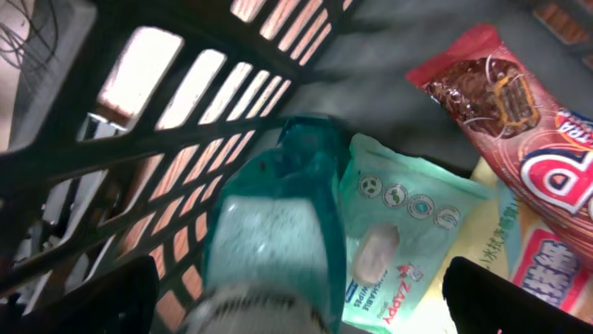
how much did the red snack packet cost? can't tell the price from the photo.
What's the z-distance of pixel [395, 168] from the camera (meters)? Format: JSON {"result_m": 0.174}
Estimate, in the real 3D scene, the distance from pixel [472, 307] to pixel [468, 129]. Measure in meters. Format: JSON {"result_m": 0.105}
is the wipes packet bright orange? no, it's light teal
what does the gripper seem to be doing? picking up or placing an item in a basket
Need the closer of pixel [336, 63] and pixel [472, 307] to the camera. Format: JSON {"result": "pixel [472, 307]"}
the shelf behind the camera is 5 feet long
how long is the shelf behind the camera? 5 feet
I need to know: is the dark grey plastic basket at pixel [111, 153] nearer the camera than pixel [141, 224] is? Format: JSON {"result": true}
